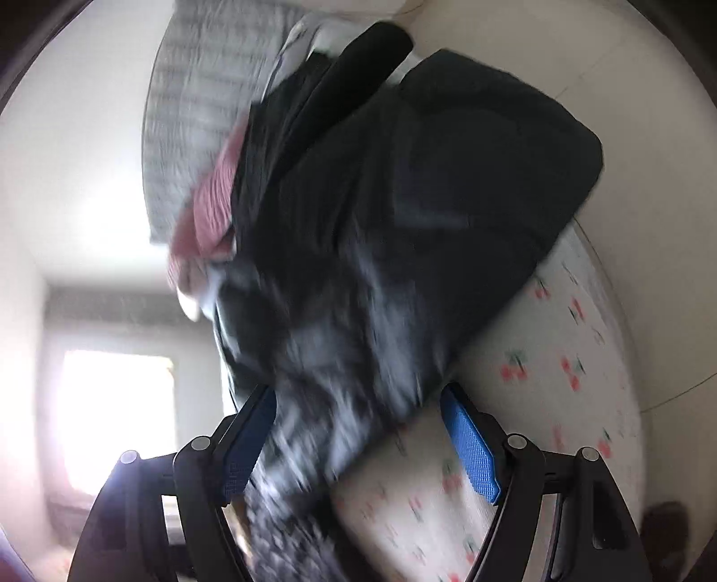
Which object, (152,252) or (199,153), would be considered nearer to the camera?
(199,153)

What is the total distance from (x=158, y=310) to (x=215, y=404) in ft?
3.63

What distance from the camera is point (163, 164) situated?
3.676 ft

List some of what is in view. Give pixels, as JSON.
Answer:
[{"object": "cherry-print bed sheet", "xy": [537, 358]}]

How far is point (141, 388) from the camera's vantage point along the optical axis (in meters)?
2.05

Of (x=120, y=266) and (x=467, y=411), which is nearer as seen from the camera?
(x=467, y=411)

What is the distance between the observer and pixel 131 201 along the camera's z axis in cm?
130.5

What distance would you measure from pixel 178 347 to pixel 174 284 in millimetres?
1213

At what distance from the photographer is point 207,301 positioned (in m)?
1.54

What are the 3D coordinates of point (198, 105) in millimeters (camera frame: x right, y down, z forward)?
(-771, -996, 894)

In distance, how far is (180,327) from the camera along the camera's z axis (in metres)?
2.36

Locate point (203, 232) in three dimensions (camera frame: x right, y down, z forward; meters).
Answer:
(-0.788, -0.408, 1.219)

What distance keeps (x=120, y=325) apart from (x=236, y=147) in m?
2.31

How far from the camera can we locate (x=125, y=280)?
6.505 feet

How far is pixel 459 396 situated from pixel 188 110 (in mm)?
1559

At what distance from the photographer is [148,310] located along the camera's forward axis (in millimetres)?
2224

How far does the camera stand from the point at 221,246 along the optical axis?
4.203ft

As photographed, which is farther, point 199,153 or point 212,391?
point 212,391
